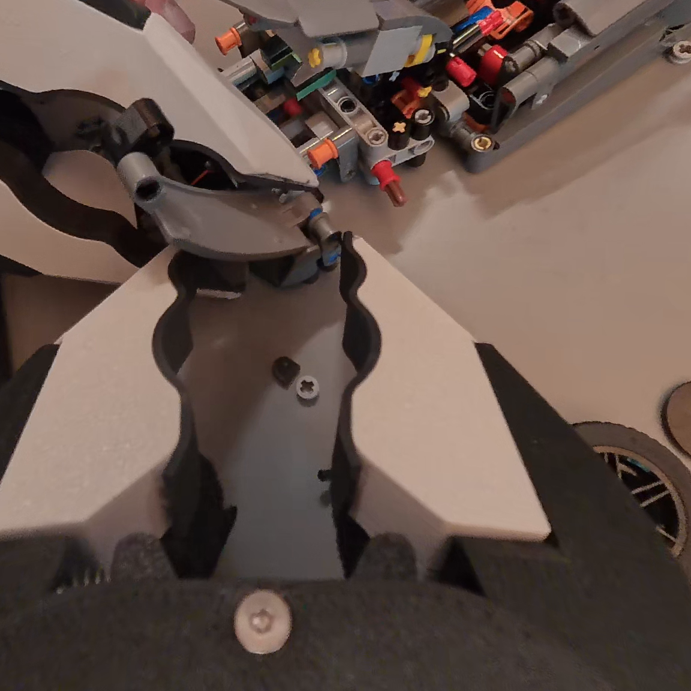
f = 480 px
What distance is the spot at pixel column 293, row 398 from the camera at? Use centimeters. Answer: Roughly 16.3 cm.
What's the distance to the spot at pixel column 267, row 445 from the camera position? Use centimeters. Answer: 16.1 cm or so.
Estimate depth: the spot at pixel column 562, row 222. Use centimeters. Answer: Its depth is about 17.5 cm.
